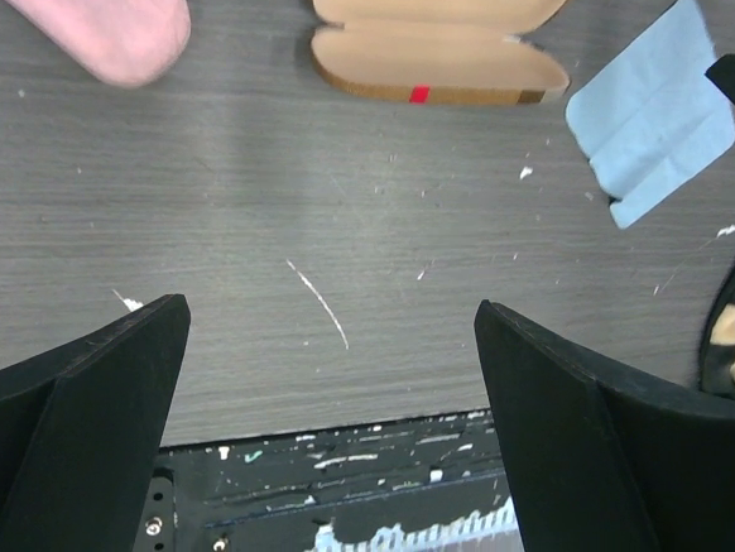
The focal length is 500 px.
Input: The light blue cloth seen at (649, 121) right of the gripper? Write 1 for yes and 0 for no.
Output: 1
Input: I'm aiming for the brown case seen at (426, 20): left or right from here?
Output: right
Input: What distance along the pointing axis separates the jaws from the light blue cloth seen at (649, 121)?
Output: 23.8 cm
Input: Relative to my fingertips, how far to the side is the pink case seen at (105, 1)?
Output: left 10.3 cm
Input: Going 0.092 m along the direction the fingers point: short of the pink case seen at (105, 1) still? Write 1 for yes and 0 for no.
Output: 1
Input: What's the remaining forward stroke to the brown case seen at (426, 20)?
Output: 22.0 cm
